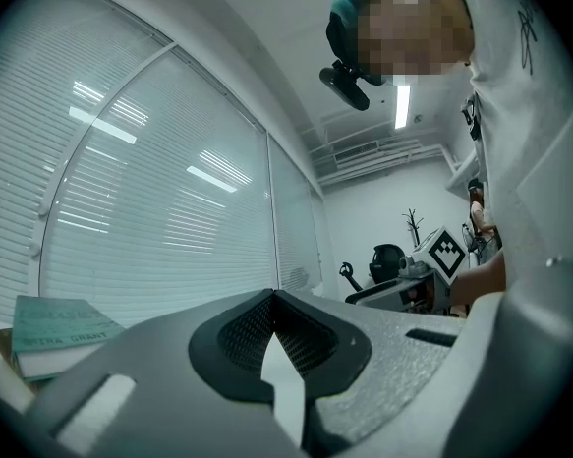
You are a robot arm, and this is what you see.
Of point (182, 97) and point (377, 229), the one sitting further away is point (377, 229).
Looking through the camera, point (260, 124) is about 1.21m away.
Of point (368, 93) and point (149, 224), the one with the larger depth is point (368, 93).
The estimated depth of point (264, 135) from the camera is 1.30m.
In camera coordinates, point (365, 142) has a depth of 2.77m.
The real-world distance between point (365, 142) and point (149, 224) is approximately 3.76m.
